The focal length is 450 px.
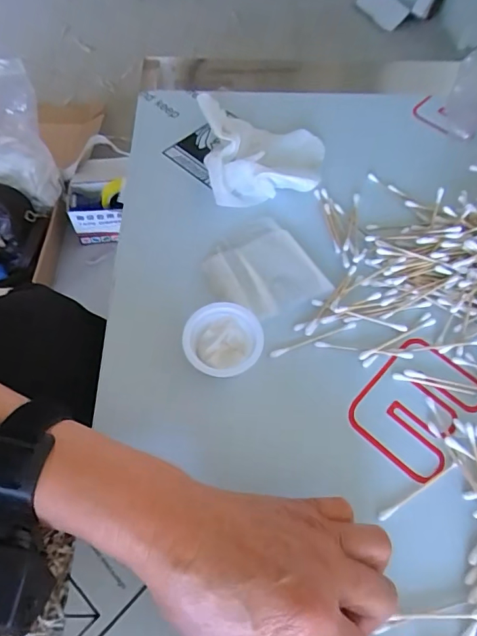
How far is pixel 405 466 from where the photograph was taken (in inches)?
11.61

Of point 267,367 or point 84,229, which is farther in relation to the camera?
point 84,229

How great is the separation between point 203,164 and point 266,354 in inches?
7.78

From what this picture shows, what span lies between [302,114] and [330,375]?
31.8 cm

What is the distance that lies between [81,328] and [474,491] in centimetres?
30.6

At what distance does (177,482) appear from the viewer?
233 mm

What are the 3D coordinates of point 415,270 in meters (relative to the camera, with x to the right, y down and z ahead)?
(0.143, -0.038, 0.359)

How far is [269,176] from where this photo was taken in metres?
0.381

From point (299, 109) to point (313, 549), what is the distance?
0.438 meters

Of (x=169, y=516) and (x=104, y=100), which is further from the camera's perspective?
(x=104, y=100)

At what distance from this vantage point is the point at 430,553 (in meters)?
0.272

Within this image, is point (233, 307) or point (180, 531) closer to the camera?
point (180, 531)

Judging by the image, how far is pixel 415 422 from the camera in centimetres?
31.0

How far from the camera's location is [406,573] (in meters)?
0.267

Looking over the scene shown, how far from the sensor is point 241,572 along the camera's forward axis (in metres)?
0.202

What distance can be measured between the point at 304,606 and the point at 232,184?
1.041 feet

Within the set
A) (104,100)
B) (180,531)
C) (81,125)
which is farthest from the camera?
(104,100)

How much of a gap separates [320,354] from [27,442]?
0.202 metres

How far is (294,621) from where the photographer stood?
7.61 inches

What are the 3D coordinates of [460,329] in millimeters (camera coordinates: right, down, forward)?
(169, 9, 340)

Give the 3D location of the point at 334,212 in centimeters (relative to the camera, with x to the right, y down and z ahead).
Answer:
(8.6, -9.3, 39.4)

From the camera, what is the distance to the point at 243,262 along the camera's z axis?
0.363m

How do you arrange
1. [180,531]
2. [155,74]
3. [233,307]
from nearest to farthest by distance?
1. [180,531]
2. [233,307]
3. [155,74]
